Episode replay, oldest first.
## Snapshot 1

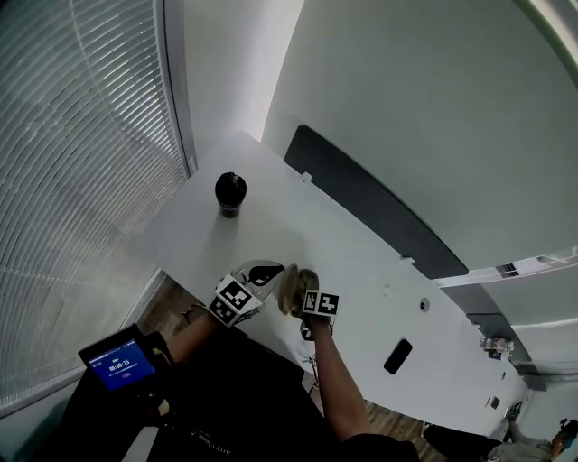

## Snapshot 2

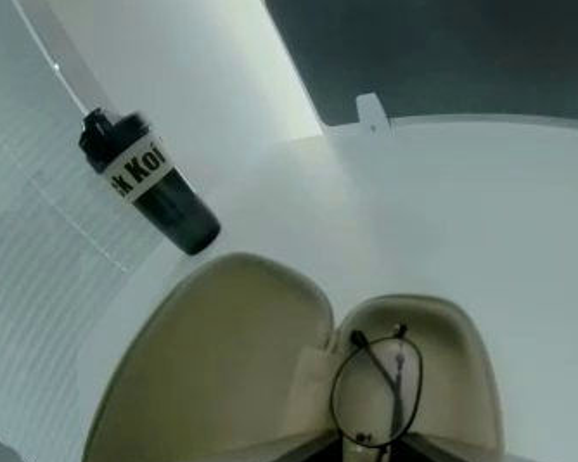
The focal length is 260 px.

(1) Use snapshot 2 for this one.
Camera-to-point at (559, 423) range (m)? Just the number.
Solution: 0.054
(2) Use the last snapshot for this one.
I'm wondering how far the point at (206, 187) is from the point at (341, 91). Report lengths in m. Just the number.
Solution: 0.362
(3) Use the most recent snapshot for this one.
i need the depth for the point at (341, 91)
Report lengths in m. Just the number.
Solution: 0.387
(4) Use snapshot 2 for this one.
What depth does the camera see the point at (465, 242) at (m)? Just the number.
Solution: 0.164
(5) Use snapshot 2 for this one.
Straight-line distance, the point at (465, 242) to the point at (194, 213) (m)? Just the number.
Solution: 0.321
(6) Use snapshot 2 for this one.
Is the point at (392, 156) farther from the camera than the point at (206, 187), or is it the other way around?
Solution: point at (206, 187)
